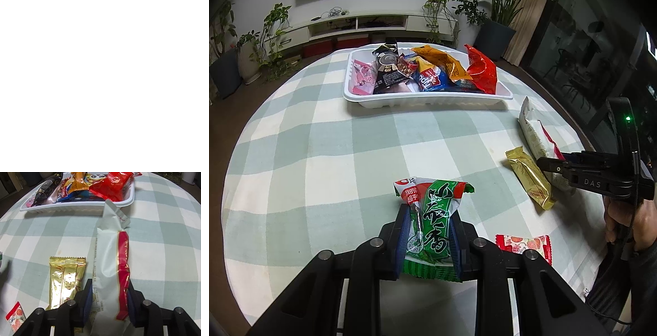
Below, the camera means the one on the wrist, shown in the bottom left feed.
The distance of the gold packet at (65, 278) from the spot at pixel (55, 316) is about 0.060 metres.
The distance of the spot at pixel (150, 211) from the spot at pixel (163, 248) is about 0.080 metres.
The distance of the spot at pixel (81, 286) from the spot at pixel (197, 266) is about 0.164 metres.
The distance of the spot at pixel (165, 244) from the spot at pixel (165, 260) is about 0.026 metres.
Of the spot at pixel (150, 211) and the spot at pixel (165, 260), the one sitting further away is the spot at pixel (150, 211).
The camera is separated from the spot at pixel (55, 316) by 0.067 metres.
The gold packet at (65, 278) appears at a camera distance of 0.124 metres.
